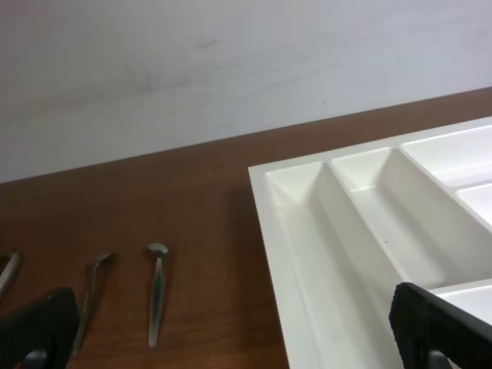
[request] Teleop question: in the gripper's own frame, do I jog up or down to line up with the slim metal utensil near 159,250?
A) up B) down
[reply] B)
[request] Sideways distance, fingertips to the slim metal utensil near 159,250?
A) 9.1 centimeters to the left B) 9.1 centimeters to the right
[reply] A)
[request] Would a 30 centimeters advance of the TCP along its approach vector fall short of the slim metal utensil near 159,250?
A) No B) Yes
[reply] A)
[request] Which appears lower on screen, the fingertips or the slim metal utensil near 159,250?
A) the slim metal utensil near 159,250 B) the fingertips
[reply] B)
